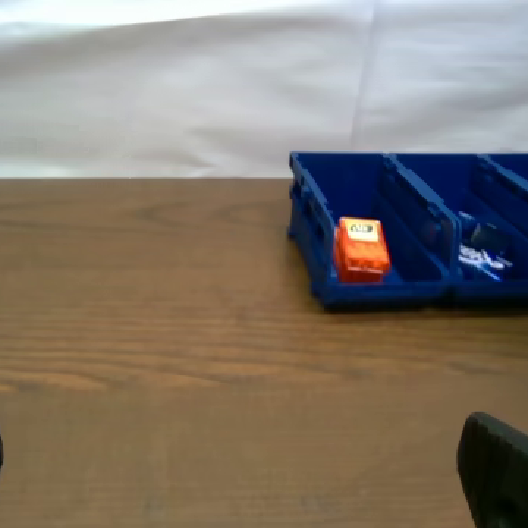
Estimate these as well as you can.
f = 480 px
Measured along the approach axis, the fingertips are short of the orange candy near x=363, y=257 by 28 centimetres.
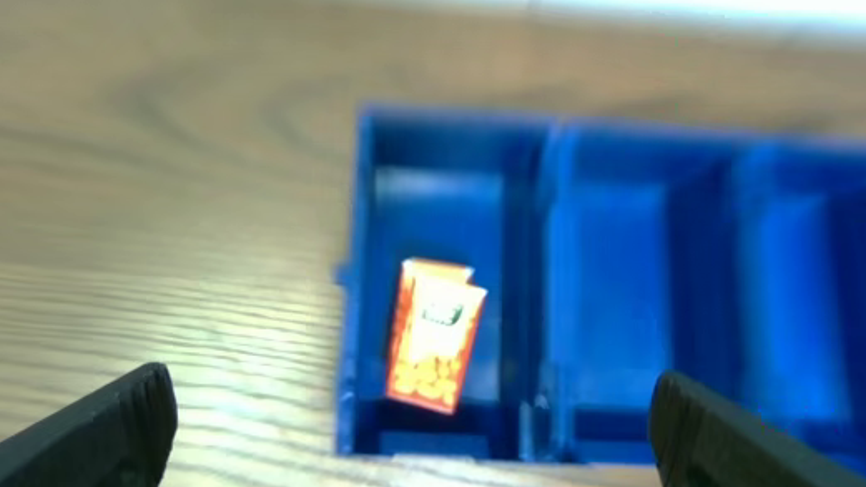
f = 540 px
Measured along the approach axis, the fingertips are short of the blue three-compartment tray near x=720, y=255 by 18 centimetres.
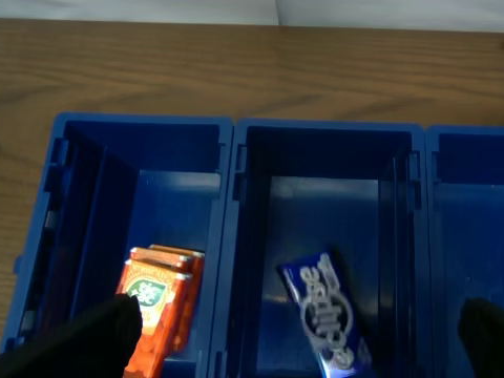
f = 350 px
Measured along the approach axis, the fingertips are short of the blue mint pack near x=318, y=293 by 8 centimetres.
